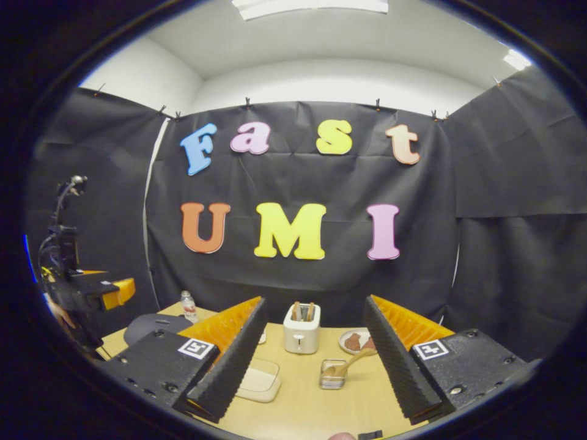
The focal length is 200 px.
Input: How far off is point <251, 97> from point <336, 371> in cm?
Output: about 174.9 centimetres
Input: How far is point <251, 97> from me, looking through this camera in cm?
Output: about 117.7 centimetres
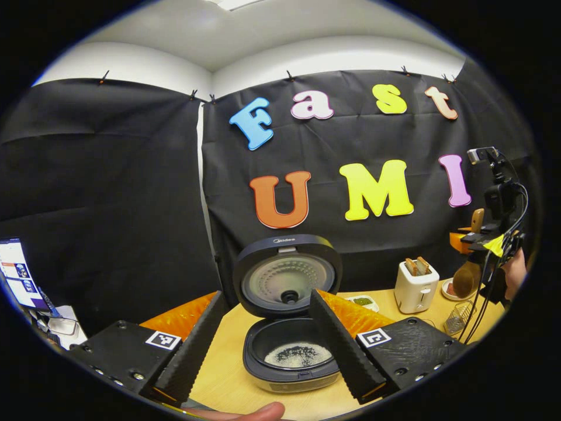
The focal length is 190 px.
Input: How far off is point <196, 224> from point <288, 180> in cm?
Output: about 55.2 centimetres
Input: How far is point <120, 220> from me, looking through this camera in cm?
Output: about 57.3 centimetres
